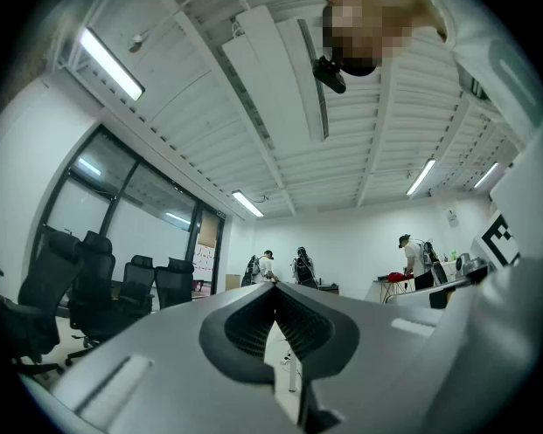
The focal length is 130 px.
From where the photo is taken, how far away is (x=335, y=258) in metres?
3.089

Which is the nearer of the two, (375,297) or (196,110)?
(196,110)

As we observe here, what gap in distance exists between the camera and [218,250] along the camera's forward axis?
10.832 ft

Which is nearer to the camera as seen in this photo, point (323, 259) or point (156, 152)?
point (156, 152)

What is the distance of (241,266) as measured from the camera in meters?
3.613

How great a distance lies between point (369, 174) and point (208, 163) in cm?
318.7

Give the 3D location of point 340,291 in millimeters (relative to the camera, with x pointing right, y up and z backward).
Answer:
(1682, -1821, -2752)

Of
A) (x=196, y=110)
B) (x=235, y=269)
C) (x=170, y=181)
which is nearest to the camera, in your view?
(x=196, y=110)

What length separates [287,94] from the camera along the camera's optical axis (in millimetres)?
1034

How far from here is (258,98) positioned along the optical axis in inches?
42.21

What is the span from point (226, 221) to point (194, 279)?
1.736 m

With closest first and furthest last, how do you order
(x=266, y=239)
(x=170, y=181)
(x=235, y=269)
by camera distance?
(x=170, y=181)
(x=235, y=269)
(x=266, y=239)

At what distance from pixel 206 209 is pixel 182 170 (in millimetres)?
1193

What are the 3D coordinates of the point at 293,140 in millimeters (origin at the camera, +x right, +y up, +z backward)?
(279, 992, -1544)

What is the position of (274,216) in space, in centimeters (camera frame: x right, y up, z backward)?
(8.1, 2.8, -413.0)

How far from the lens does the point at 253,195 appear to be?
131.07 inches

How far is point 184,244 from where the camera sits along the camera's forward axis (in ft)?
8.116

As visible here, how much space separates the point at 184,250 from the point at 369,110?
13.247ft

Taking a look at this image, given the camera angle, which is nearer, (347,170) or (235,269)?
(347,170)

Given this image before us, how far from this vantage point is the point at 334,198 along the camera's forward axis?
341.2 centimetres

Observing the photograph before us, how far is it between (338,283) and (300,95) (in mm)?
3650

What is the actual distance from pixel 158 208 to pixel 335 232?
13.339ft

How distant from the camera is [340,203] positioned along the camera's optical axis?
11.691 feet
